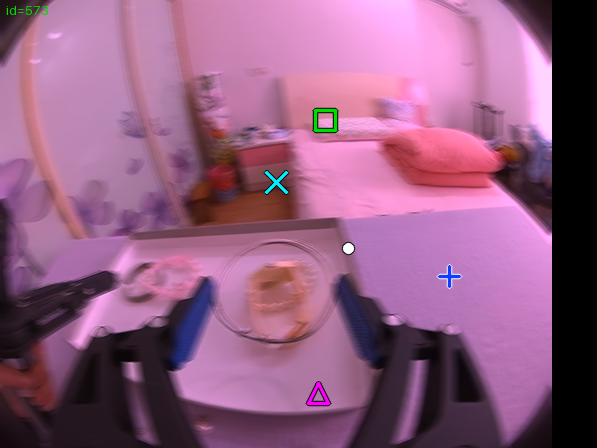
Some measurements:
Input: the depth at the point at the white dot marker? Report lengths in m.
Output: 0.208 meters
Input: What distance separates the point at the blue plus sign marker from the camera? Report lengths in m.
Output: 0.184 meters
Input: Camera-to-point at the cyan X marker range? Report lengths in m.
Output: 1.918 meters
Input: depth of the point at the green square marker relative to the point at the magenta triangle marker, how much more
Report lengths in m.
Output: 1.553 meters
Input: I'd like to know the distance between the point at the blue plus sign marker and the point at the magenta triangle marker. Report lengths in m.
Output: 0.195 meters
